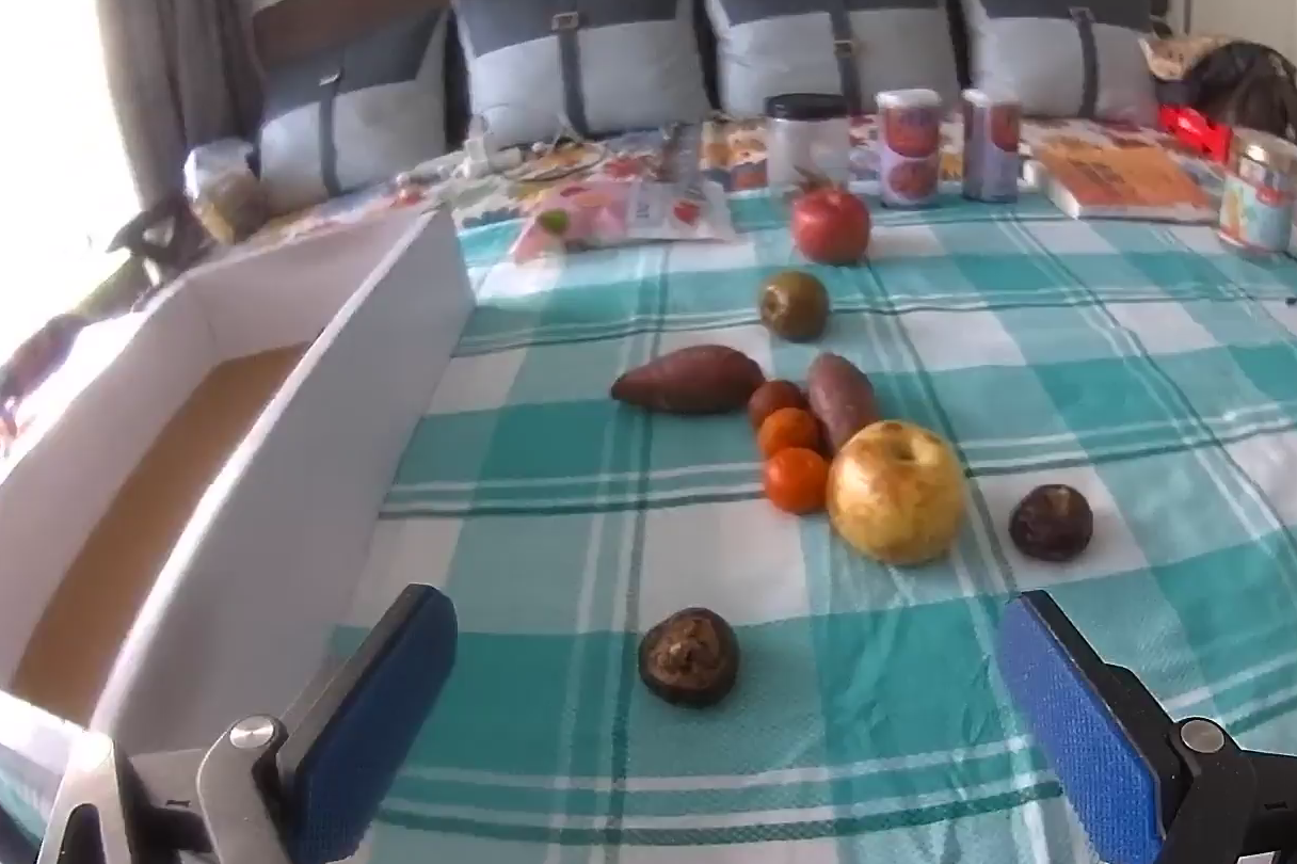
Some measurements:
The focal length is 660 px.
Operator: If you removed whichever of the yellow apple at pixel (893, 491) or the dark brown wrinkled fruit at pixel (686, 659) is further right in the image, which would remain?
Robot: The dark brown wrinkled fruit.
Operator: Which half of the photo, right or left, would you crop off to keep the yellow apple at pixel (893, 491)?
Robot: Left.
Operator: Subtracting the camera distance of the yellow apple at pixel (893, 491) from that of the jar at pixel (804, 125), is the result negative or positive?
Robot: Positive.
Operator: If a flash went off at the camera, which object would its light reach first, the jar at pixel (804, 125) or the dark brown wrinkled fruit at pixel (686, 659)?
Robot: The dark brown wrinkled fruit.
